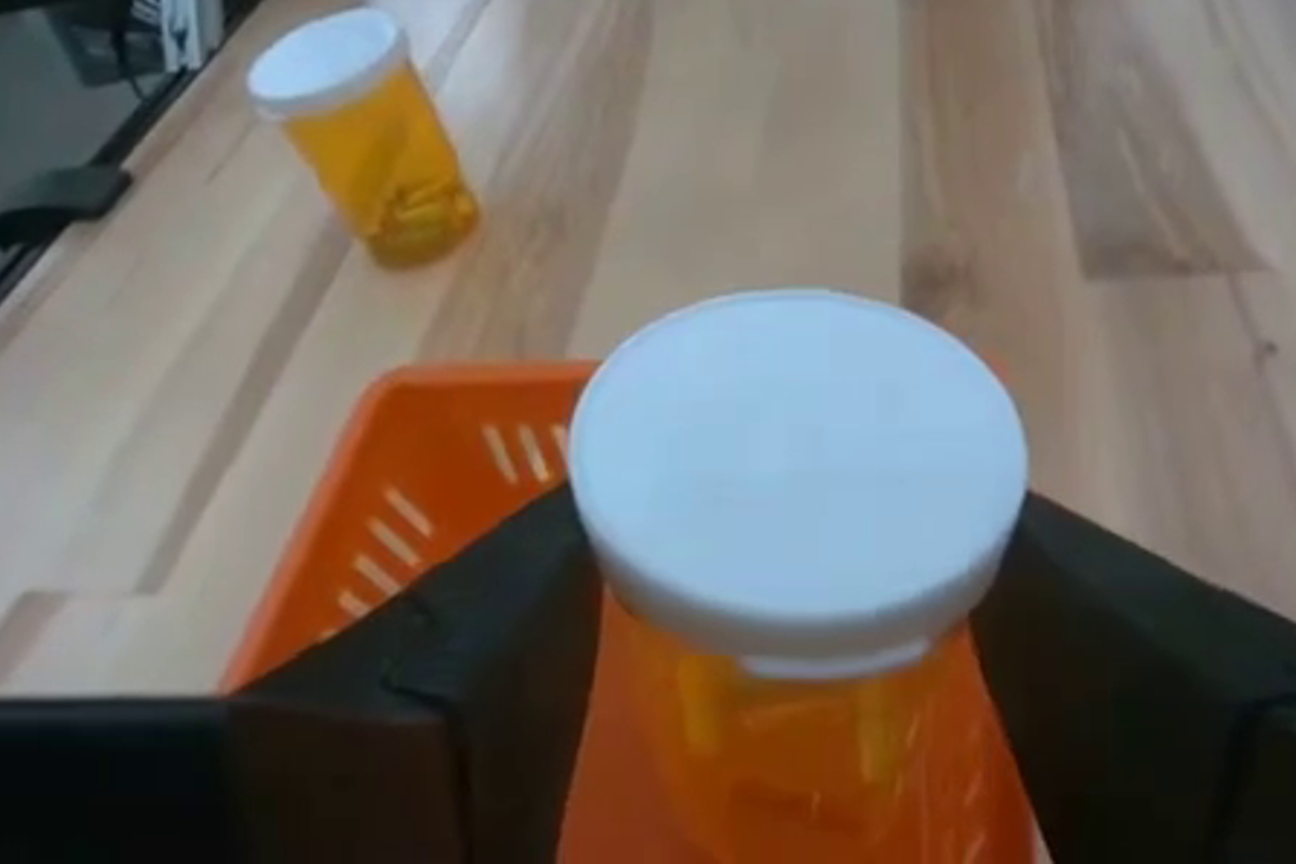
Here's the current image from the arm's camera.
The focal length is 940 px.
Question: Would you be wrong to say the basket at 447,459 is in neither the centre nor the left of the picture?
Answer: yes

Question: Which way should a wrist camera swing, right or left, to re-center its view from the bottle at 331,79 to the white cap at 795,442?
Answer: right

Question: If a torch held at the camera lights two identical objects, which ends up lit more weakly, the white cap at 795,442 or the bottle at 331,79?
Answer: the bottle

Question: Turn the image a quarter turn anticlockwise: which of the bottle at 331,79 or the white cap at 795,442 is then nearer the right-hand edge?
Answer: the white cap

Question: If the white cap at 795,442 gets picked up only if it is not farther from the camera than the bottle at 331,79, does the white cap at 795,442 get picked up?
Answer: yes

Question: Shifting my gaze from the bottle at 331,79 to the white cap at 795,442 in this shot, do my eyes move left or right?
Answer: right

